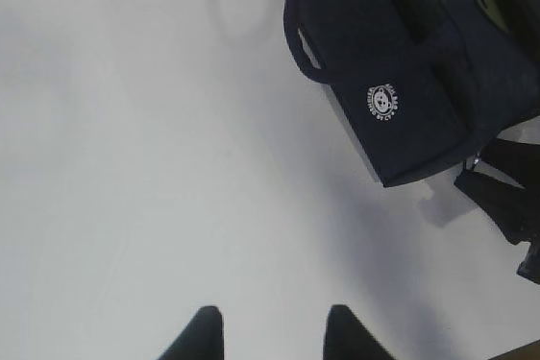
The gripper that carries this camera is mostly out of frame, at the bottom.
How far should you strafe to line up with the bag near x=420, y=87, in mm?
116 millimetres to the right.

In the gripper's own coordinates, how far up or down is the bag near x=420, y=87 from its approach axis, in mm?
35 millimetres up.

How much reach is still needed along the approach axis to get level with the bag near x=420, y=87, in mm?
Approx. 283 millimetres.

